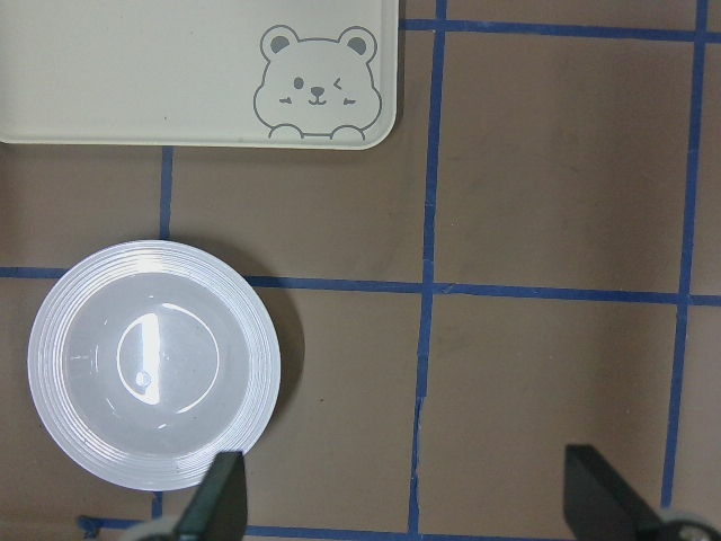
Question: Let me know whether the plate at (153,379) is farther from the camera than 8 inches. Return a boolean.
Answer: true

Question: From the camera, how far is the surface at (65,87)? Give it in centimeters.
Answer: 47.5 centimeters

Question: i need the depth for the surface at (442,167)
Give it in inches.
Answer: 18.9 inches

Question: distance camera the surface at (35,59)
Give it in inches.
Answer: 18.7 inches

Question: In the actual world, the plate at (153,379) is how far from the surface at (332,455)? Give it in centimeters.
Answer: 18.2 centimeters

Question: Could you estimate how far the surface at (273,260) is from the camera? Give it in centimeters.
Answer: 48.6 centimeters

